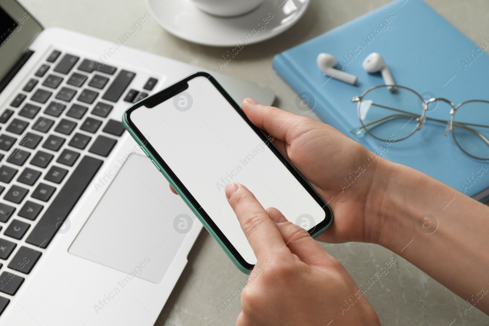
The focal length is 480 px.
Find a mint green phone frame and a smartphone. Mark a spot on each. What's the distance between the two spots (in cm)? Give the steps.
Mint green phone frame: at (182, 192), depth ~ 30.7 cm
Smartphone: at (219, 159), depth ~ 32.1 cm
Difference in the image plane ~ 3.1 cm
Depth difference = 32.1 - 30.7 = 1.4 cm
Straight-line distance = sqrt(difference in the image plane**2 + depth difference**2) = sqrt(3.1**2 + 1.4**2) = 3.4 cm
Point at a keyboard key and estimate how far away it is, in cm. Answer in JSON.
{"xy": [64, 202], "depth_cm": 32.6}
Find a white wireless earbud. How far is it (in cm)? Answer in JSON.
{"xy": [332, 71], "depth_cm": 39.5}
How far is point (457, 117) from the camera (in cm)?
37.8
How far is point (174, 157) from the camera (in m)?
0.32
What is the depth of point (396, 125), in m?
0.38
